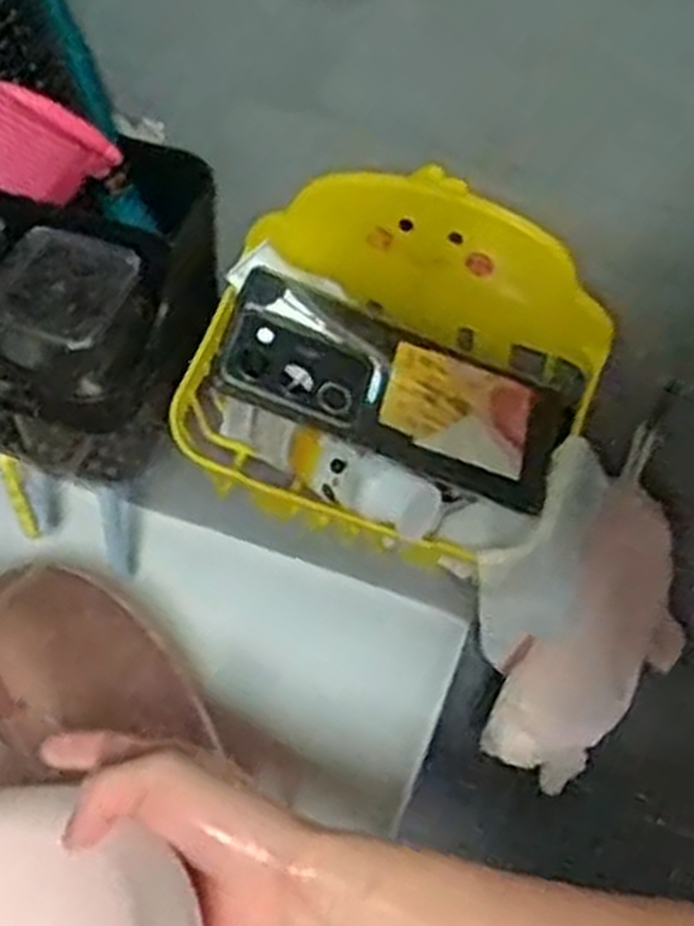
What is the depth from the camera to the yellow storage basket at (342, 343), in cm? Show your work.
Opposite edges: (224, 277), (580, 434)
Actual size across the line of sight ≈ 18.8 cm
Size in pixels = sqrt((580 - 224)^2 + (434 - 277)^2) = 389 px
Focal length ≈ 1130 px
Depth = focal length * actual size / size in pixels = 1130 * 18.8 / 389 = 54.6 cm
